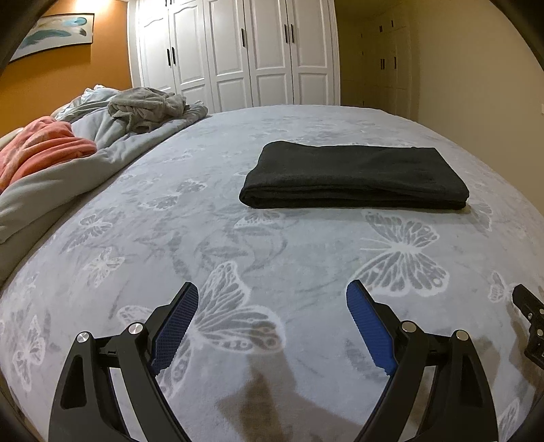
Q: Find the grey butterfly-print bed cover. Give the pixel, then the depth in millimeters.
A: <238, 258>, 196mm
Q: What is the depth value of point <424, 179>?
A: approximately 231mm
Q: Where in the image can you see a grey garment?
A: <146, 109>
